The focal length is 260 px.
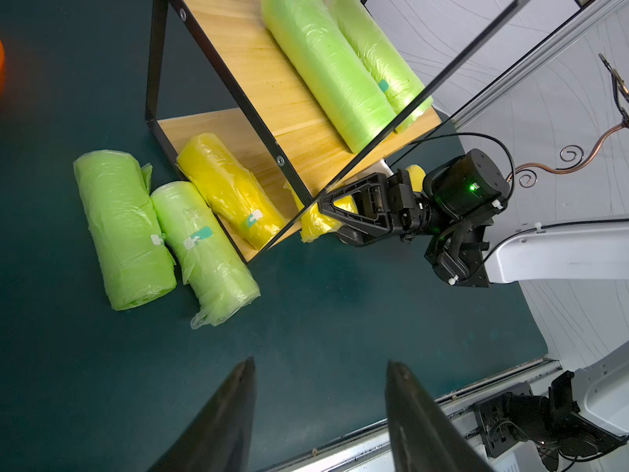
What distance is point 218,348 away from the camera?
0.283 metres

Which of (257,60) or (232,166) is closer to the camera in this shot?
(257,60)

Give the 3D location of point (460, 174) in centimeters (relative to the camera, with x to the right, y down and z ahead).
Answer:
(16.6, -6.6, 29.2)

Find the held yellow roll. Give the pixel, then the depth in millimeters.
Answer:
(317, 224), 273 millimeters

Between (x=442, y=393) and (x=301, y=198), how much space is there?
40.2 cm

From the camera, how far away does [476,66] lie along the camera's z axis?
756 millimetres

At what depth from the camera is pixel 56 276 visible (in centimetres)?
23.9

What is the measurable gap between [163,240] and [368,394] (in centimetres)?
30.2

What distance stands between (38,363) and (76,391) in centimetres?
3.5

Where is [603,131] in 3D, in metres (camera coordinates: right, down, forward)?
(0.700, -0.237, 0.607)

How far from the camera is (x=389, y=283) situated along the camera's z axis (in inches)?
17.44

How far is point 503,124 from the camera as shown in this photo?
2.639ft

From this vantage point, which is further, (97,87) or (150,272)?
(97,87)

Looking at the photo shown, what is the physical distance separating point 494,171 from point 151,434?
1.390 feet

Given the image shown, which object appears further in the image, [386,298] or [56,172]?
[386,298]

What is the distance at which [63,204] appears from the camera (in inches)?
10.17

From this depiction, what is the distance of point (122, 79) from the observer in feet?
1.085

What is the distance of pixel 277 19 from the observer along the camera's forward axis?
21.1cm
